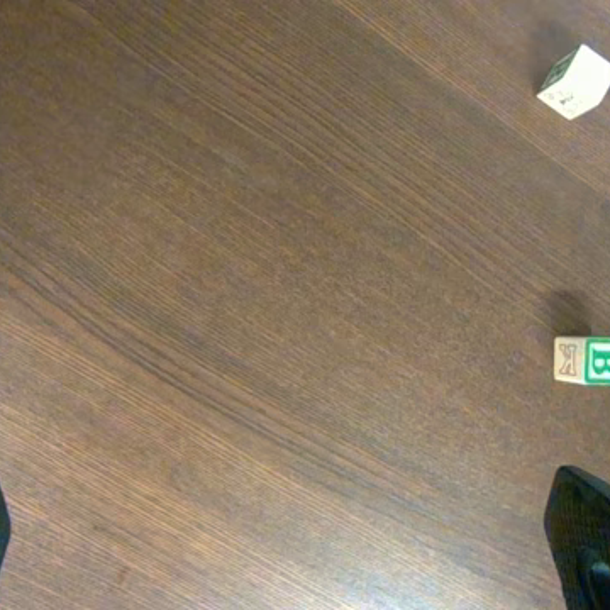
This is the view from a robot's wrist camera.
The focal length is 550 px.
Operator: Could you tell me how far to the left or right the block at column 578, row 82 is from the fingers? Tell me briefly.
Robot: Just about 19.5 cm right.
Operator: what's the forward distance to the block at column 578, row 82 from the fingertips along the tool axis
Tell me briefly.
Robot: 31.4 cm from the fingertips.
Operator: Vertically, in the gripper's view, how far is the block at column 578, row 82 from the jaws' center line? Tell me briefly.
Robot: Roughly 4.7 cm up.
